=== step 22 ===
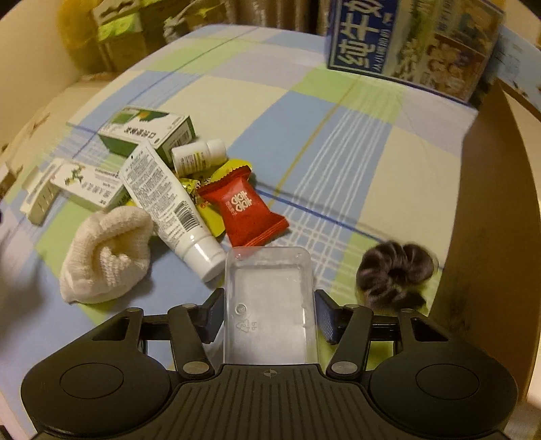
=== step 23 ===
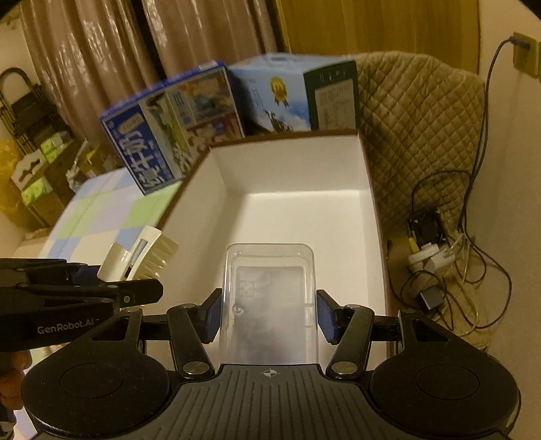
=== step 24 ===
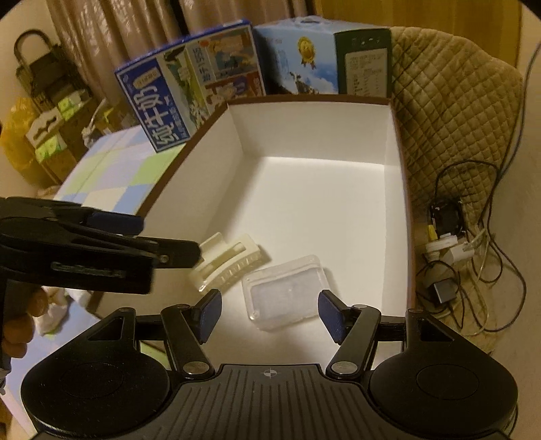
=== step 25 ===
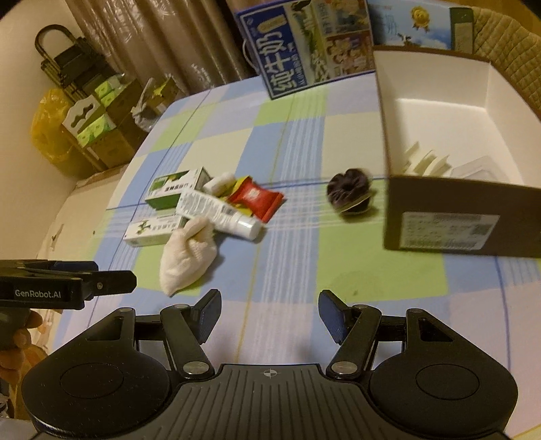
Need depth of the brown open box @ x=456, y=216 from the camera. About 0.184 m.
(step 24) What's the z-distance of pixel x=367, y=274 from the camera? 0.271 m.
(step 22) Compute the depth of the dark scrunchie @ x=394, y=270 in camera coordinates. I'd estimate 0.158 m.
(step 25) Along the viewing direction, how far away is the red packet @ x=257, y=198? 0.347 m or so.
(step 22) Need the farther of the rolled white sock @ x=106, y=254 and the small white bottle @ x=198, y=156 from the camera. Looks like the small white bottle.
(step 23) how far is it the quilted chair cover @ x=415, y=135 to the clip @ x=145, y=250 0.620 m
